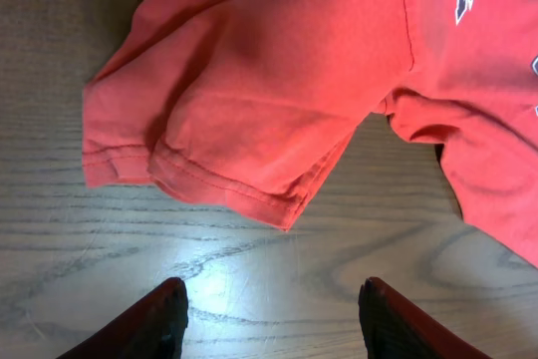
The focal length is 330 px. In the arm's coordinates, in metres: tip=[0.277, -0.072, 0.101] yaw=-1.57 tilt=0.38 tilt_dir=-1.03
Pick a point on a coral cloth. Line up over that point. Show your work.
Coral cloth: pixel (234, 93)
Where the gripper would land: (219, 198)
Gap right in the image ≈ 0.008 m
Gap up in the image ≈ 0.057 m
Image right, in the arm's axes = (cos(yaw), sin(yaw)) = (cos(-1.57), sin(-1.57)) = (0.001, -1.000)
Image up, in the arm's axes = (-sin(yaw), cos(yaw)) = (1.000, 0.001)
Move = gap right × image right + gap up × image up = 0.008 × (0.001, -1.000) + 0.057 × (1.000, 0.001) = (0.057, -0.008) m
New position = tip + move = (0.277, -0.072) + (0.057, -0.008) = (0.334, -0.080) m
Length of the move = √(0.057² + (-0.008)²) = 0.058 m
Already lined up (within 0.02 m)? 0.058 ≥ 0.02, so no
